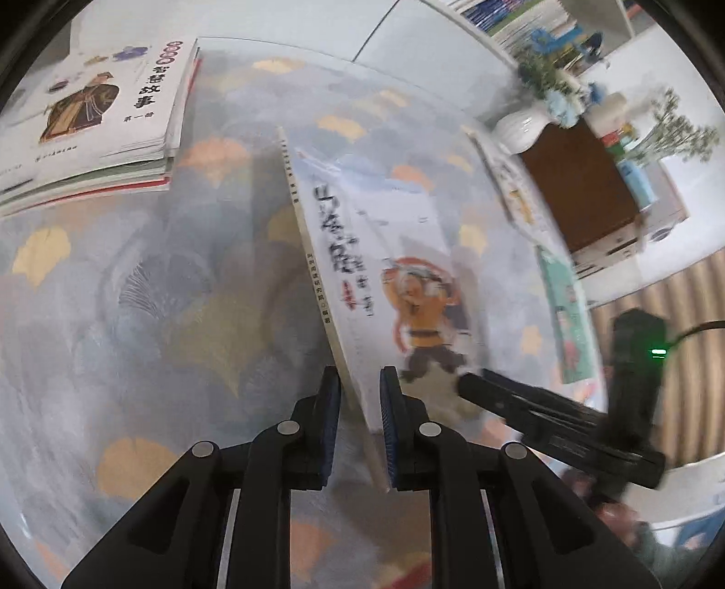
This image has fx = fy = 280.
Camera-to-surface at 324,123 range? (Unit: cm) -> 24.0
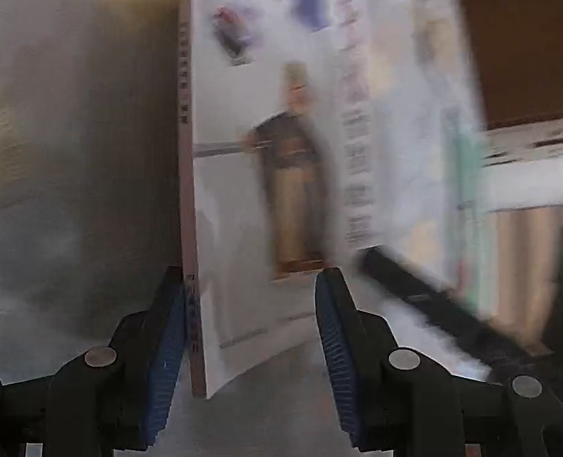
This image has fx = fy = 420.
Camera-to-surface at 511,192 range? (Unit: cm) -> 169.6
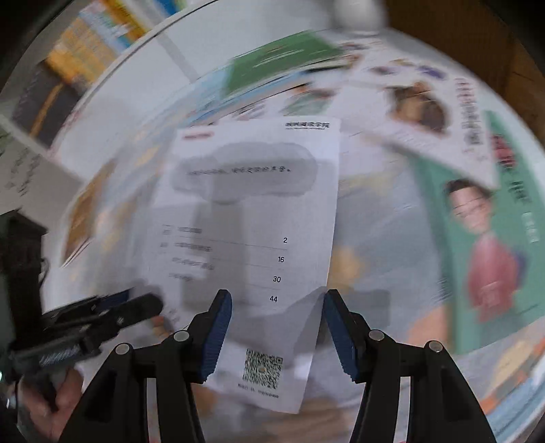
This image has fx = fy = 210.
Camera-to-surface at 259,318 range? (Unit: cm) -> 13.7
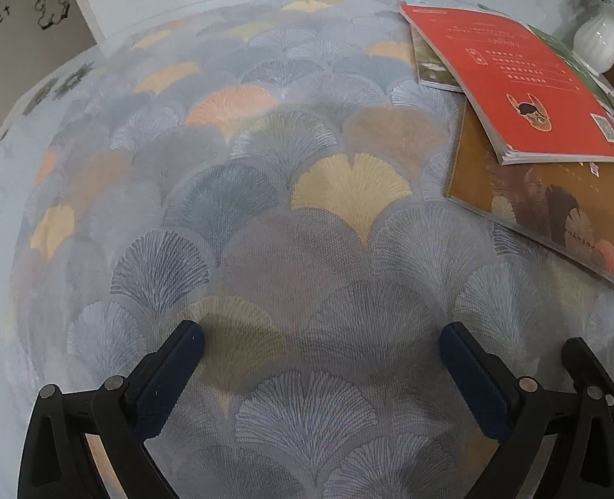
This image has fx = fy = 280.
Camera-to-surface at 266,205 range? (Unit: cm) -> 13.3
